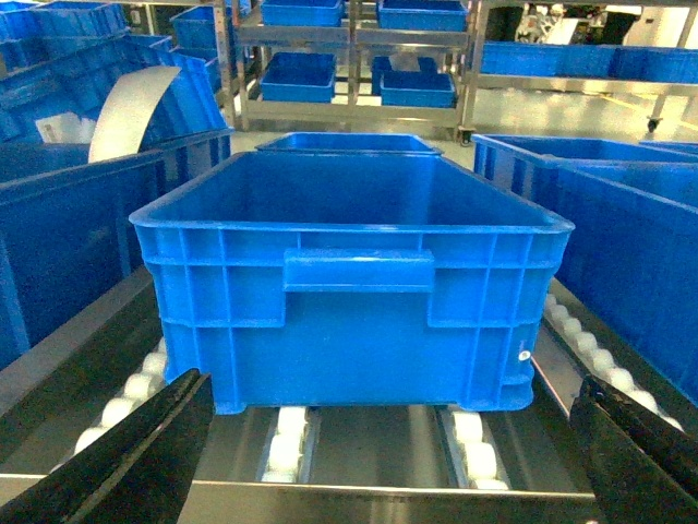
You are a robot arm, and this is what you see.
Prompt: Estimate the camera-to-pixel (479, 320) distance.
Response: Approximately 33.2 centimeters.

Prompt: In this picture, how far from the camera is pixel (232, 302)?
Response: 31.8 centimeters, roughly.

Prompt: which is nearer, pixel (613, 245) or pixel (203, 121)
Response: Pixel (613, 245) is nearer the lens.

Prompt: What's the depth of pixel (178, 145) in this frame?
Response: Somewhere near 75.9 centimeters.

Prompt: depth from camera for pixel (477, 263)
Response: Somewhere near 31.3 centimeters.

